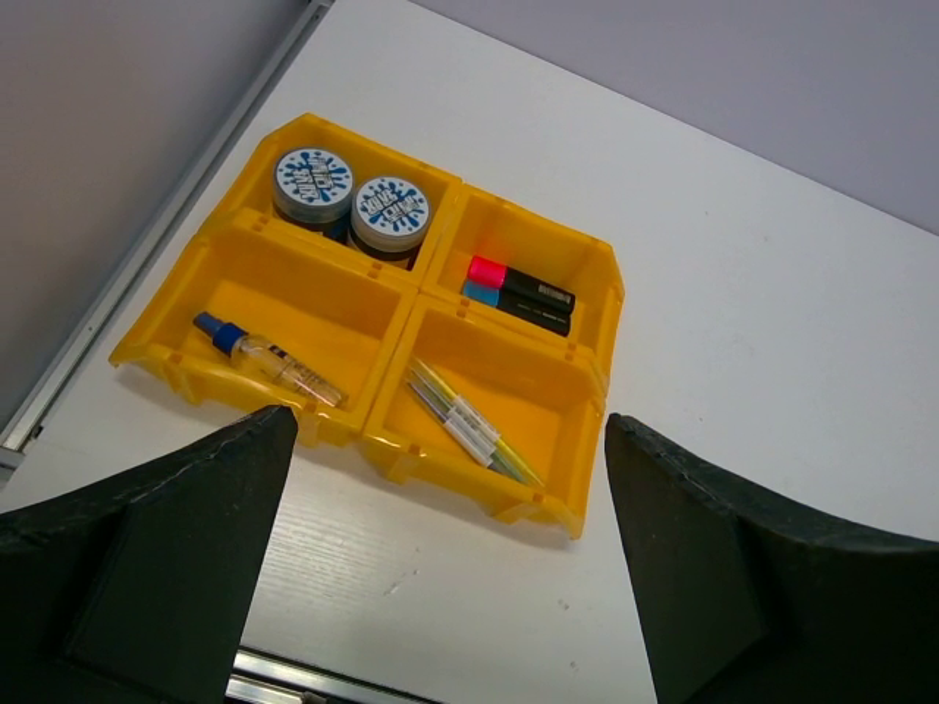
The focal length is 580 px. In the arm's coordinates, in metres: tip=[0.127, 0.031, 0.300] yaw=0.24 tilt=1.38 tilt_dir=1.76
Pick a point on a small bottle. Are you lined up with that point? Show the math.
Small bottle: pixel (253, 352)
Spot straight below the gripper: (344, 570)
Offset right in the image ≈ -0.085 m
Offset up in the image ≈ 0.142 m
Image right, in the arm's axes = (cos(yaw), sin(yaw)) = (cos(0.24), sin(0.24)) = (0.971, 0.238)
Image up, in the arm's axes = (-sin(yaw), cos(yaw)) = (-0.238, 0.971)
Move = offset right * image right + offset up * image up = -0.085 * (0.971, 0.238) + 0.142 * (-0.238, 0.971) = (-0.116, 0.118) m
Goal = tip + move = (0.127, 0.031) + (-0.116, 0.118) = (0.011, 0.149) m
Distance to move = sqrt((-0.116)^2 + 0.118^2) = 0.165 m
Lined up (within 0.02 m)? 0.165 >= 0.02, so no
